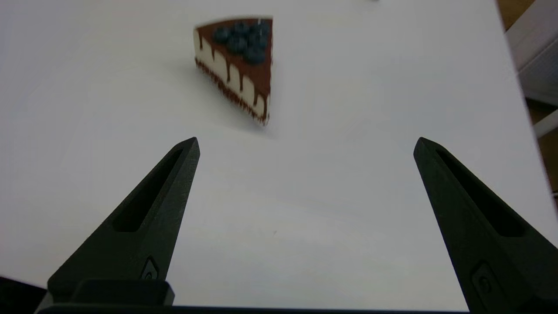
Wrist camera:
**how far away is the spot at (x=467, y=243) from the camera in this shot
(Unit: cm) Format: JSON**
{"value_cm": 8.5}

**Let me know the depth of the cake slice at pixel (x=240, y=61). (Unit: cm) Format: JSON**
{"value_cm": 20.0}

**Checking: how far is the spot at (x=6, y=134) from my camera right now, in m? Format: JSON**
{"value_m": 0.193}

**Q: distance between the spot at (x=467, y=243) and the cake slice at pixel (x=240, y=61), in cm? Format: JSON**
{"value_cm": 17.1}

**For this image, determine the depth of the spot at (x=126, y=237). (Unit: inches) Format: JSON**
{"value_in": 2.9}

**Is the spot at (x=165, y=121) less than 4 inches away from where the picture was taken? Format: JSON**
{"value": false}

